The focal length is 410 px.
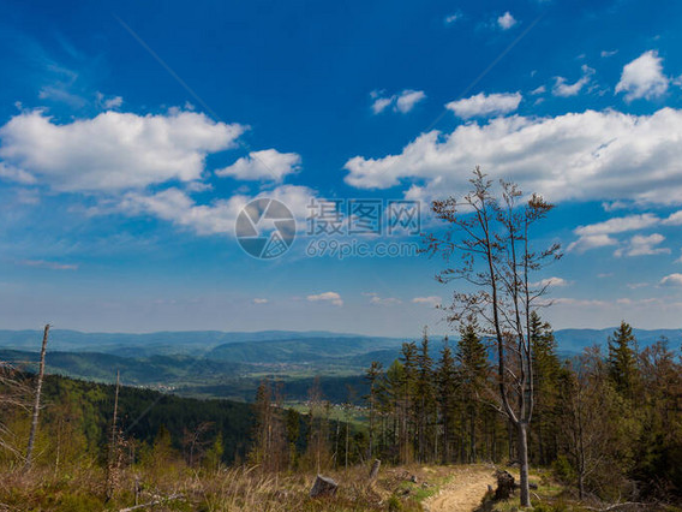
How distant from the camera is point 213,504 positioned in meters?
7.38

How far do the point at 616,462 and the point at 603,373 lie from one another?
5.16 meters

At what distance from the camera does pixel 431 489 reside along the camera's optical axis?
56.5ft

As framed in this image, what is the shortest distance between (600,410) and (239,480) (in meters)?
17.4

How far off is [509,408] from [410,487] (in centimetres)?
557

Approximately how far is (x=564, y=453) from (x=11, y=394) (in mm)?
31592

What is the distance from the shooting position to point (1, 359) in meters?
5.15

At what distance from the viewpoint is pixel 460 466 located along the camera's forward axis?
28.6 m

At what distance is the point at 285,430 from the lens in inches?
2176

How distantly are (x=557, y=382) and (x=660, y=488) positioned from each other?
655 inches

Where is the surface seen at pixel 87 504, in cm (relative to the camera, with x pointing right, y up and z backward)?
(-382, -371, -627)

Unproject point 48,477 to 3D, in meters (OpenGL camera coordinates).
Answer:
(-5.48, -4.14, -7.77)

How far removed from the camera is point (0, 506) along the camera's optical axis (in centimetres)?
570

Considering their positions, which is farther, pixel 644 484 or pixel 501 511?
pixel 644 484

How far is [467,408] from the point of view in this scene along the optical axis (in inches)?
1701

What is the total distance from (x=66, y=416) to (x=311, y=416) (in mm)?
25547

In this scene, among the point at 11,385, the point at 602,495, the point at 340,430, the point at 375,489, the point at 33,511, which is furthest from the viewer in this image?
the point at 340,430

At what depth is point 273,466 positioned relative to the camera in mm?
12691

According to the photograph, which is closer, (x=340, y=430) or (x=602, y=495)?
(x=602, y=495)

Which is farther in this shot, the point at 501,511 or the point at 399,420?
the point at 399,420

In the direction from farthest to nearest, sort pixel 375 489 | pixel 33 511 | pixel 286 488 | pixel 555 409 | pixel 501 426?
1. pixel 501 426
2. pixel 555 409
3. pixel 375 489
4. pixel 286 488
5. pixel 33 511

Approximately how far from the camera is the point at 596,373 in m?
22.7

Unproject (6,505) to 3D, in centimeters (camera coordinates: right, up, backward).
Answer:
(-457, -340, -568)
